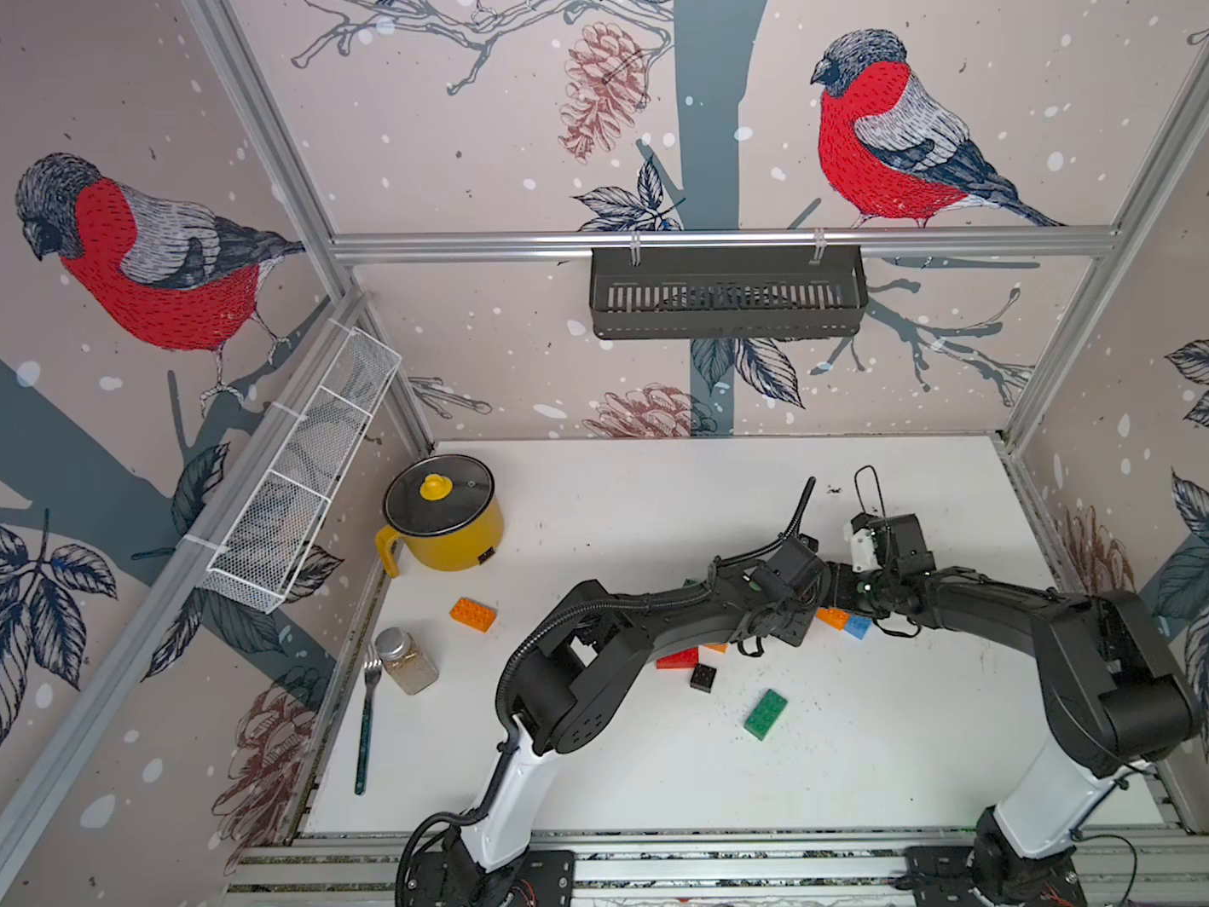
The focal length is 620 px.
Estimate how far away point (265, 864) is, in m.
0.778
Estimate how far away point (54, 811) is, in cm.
49.2
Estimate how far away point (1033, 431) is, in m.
1.213
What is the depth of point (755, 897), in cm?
74.3
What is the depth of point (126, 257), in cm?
64.0
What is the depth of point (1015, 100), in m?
0.836
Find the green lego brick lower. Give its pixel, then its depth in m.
(761, 718), 0.867 m
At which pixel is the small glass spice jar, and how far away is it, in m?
(401, 653), 0.835 m
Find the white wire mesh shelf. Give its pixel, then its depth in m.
(309, 452), 0.902 m
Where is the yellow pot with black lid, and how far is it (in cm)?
(445, 511), 98.1 cm
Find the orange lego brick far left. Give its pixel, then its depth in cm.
(472, 614), 97.2 cm
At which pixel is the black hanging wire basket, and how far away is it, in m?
(685, 291), 1.078 m
